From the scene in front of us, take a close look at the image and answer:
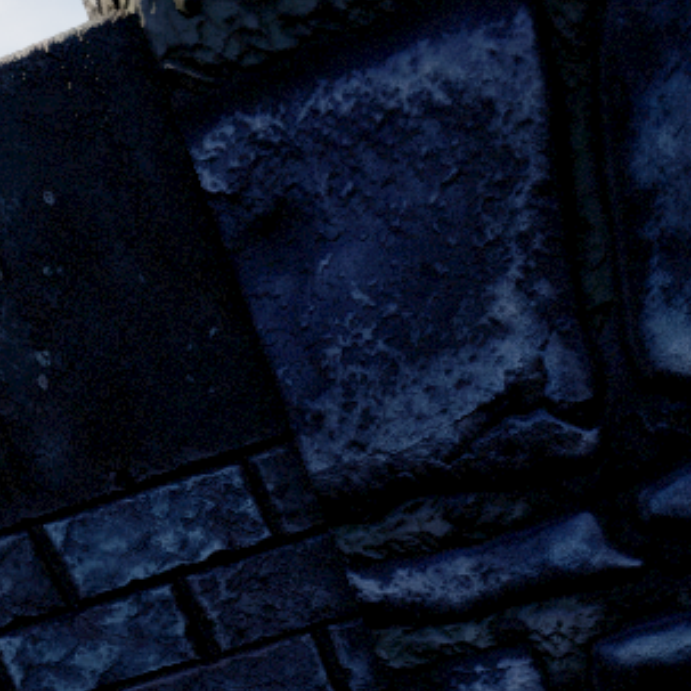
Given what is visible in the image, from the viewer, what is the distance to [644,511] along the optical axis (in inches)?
40.0

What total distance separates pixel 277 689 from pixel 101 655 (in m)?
0.28

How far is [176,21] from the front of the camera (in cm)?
87

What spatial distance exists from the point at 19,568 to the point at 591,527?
32.6 inches

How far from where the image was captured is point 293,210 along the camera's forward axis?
911mm

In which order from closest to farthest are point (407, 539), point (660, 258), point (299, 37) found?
point (299, 37) < point (660, 258) < point (407, 539)

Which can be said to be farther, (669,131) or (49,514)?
(49,514)

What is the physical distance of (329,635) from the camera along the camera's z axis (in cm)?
107

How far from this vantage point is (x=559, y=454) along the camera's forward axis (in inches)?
39.0

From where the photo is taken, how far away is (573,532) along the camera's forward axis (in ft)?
3.34

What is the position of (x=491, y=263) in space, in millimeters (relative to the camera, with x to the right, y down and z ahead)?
(176, -95, 932)

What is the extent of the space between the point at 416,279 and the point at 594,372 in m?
0.26

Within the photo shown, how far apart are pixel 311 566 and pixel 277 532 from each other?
75 millimetres

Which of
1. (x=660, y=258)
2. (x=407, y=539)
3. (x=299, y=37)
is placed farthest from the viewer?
(x=407, y=539)

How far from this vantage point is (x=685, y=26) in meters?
0.89

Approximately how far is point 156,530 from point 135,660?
0.75 feet

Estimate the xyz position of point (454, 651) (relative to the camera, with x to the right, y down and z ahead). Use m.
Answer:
(0.16, 0.46, 1.05)

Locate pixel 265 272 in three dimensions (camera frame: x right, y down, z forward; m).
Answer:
(-0.10, -0.09, 0.94)

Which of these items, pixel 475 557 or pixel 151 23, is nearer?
pixel 151 23

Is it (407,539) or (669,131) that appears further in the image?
(407,539)

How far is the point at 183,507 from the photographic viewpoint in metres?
1.01

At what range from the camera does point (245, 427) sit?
1.00 meters

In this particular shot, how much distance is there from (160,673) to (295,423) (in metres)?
0.47
